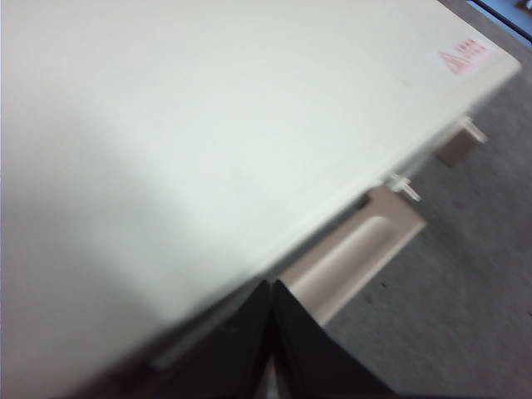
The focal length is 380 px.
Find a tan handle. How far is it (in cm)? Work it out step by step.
Position in the image: (337, 268)
Opposite edges: (332, 231), (374, 274)
Apparent span = sqrt((374 - 332)**2 + (274 - 231)**2) = 60 px
Real span ~ 2.2 cm
Depth = focal length * real span / apparent span = 380 * 2.2 / 60 = 13.9 cm
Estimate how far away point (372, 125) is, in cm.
16.6
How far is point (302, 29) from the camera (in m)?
0.19
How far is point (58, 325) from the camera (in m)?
0.10
